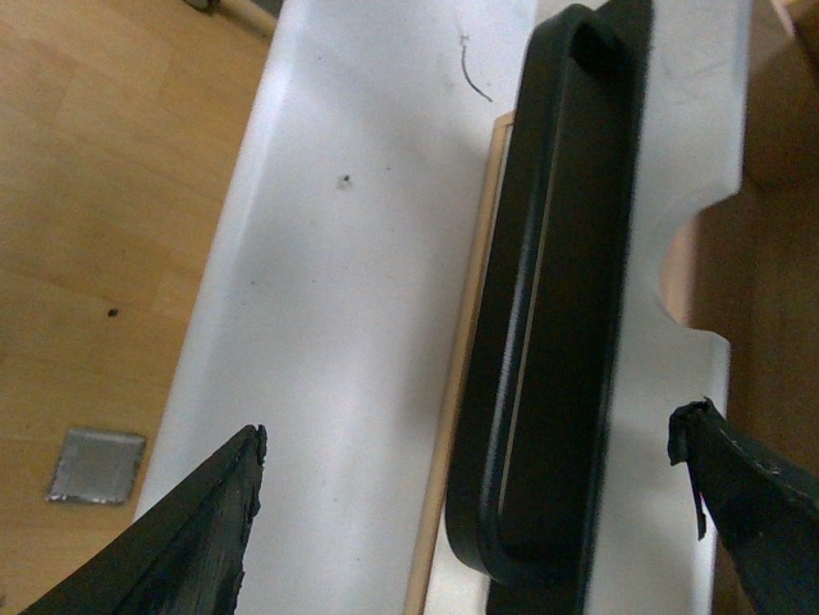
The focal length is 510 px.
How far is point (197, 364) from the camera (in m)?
0.24
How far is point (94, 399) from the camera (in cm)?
82.4
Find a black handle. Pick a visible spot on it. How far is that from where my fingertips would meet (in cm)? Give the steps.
Where the fingertips would meet: pixel (450, 428), depth ~ 10.0 cm
Black handle: pixel (521, 509), depth ~ 12.7 cm
Forward = object depth - fingertip depth = 12.7 - 10.0 = 2.7 cm
Right of the fingertips ~ 2.0 cm
Down from the fingertips ~ 2.6 cm
Total distance = sqrt(forward**2 + right**2 + down**2) = sqrt(2.7**2 + 2.0**2 + 2.6**2) = 4.2 cm
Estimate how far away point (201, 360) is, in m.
0.24
